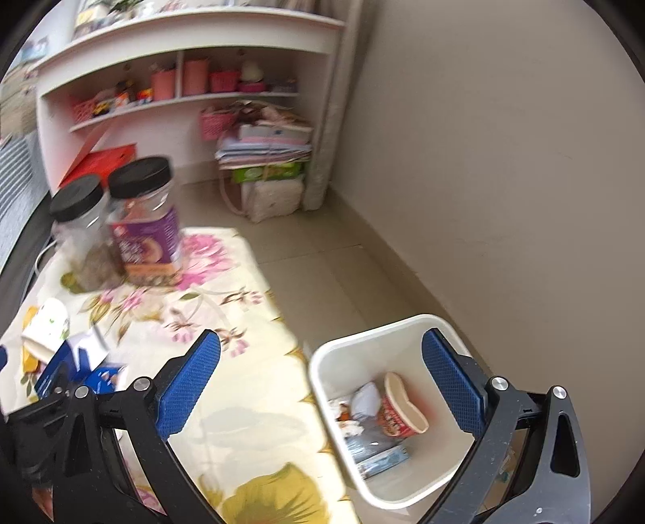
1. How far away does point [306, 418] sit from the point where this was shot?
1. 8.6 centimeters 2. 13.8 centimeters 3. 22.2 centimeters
3. 22.2 centimeters
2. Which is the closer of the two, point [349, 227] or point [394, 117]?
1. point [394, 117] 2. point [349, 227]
1. point [394, 117]
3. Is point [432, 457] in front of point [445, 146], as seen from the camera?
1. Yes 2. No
1. Yes
